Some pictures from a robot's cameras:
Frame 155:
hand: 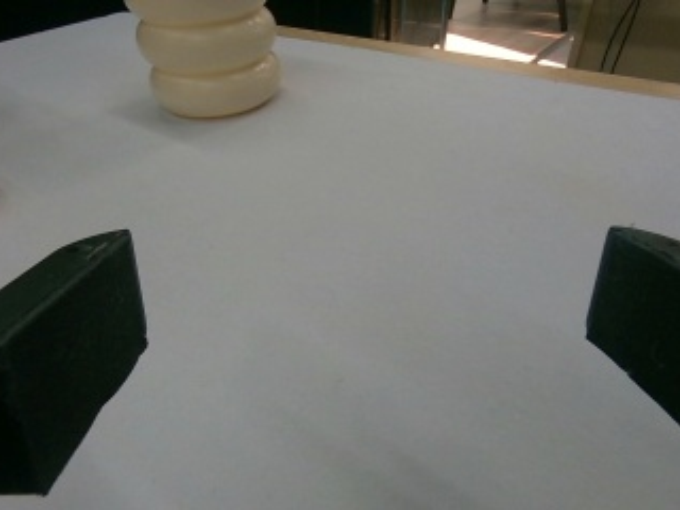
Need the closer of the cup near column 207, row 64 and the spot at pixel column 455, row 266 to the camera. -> The spot at pixel column 455, row 266, by the look of it.
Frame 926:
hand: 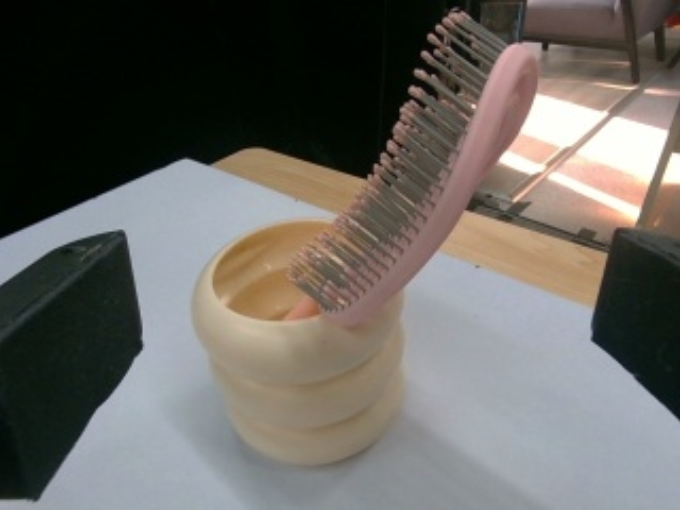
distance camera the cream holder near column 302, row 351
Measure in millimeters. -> Estimated at 188 mm.
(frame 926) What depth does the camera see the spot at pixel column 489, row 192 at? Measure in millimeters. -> I'd estimate 1875 mm.
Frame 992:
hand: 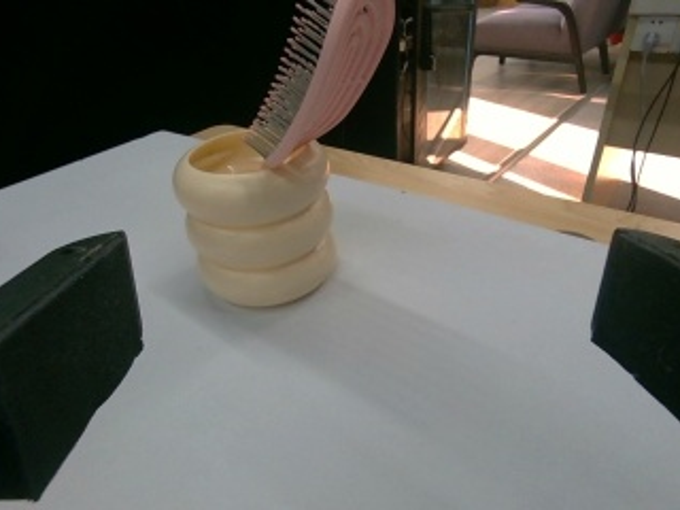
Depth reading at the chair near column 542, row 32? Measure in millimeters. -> Around 3031 mm.
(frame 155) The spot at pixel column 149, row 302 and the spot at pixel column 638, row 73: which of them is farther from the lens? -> The spot at pixel column 638, row 73, by depth.
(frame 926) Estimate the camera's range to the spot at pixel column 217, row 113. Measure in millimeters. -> Maybe 1220 mm.
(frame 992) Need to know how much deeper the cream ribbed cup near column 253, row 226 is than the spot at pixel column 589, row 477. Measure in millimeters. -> 75 mm behind.
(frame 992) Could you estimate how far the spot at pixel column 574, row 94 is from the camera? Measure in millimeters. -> It's about 2963 mm away.
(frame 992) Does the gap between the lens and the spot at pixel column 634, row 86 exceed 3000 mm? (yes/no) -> no
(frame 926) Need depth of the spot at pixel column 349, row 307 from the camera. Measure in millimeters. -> 161 mm.
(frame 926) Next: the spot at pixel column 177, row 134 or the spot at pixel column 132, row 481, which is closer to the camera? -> It looks like the spot at pixel column 132, row 481 is nearer.
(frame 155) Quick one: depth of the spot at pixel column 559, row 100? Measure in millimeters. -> The depth is 347 mm.
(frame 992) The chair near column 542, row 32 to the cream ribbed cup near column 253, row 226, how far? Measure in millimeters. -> Best guess: 3398 mm.
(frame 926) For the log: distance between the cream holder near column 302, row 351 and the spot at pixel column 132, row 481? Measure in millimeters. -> They're about 136 mm apart.
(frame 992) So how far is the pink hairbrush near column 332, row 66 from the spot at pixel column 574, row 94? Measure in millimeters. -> I get 3276 mm.
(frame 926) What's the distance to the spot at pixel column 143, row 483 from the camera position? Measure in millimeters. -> 241 mm, roughly.
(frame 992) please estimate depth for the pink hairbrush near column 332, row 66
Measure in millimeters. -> Close to 212 mm.
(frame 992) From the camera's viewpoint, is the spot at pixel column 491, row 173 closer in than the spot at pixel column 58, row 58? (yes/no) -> no
